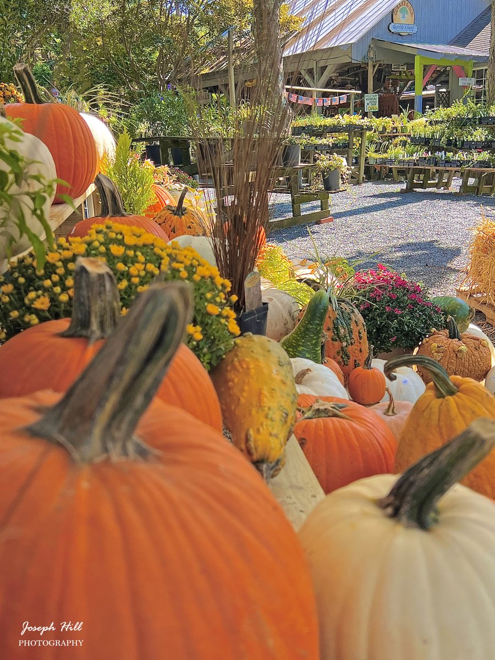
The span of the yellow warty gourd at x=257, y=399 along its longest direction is 0.25 meters.
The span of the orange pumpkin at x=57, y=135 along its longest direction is 0.36 meters.
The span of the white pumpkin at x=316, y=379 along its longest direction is 0.17 meters.
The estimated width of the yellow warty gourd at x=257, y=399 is 0.13 meters.
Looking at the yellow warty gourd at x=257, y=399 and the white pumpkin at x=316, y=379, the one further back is the white pumpkin.
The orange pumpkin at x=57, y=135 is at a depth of 2.23 meters.
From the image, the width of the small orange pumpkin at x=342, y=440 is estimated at 0.23 meters.
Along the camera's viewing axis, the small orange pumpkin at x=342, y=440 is 1.74 meters out.
